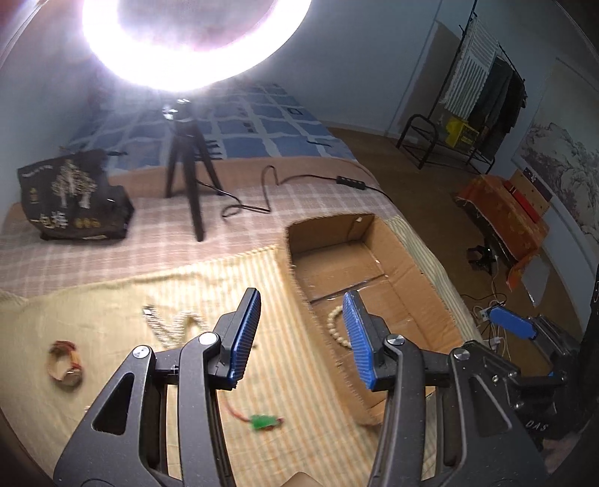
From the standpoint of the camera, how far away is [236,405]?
0.192 metres

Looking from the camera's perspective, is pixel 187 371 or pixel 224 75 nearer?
pixel 187 371

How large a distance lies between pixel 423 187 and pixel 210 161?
1494mm

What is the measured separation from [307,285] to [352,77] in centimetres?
177.7

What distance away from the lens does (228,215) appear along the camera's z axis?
14.70 inches

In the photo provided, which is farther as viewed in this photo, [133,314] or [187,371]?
[133,314]

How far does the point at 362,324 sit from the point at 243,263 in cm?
25.3

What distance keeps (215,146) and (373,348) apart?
1.974 feet

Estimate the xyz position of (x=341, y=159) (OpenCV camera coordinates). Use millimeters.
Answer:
(116, -217, 619)

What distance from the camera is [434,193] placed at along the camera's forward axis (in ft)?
4.631

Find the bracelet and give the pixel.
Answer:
(337, 326)

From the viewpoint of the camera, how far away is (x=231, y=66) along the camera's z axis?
20.8 cm

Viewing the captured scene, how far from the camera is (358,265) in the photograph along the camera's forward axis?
1.155ft

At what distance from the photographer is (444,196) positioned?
1445 mm

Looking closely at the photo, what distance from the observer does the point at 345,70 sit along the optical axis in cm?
139.6

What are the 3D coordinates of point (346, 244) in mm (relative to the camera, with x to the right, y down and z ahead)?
(77, 13, 377)

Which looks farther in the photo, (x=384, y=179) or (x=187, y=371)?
(x=384, y=179)

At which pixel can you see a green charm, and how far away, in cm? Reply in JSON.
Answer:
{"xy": [264, 421], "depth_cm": 18.3}

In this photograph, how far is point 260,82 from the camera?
3.915 ft
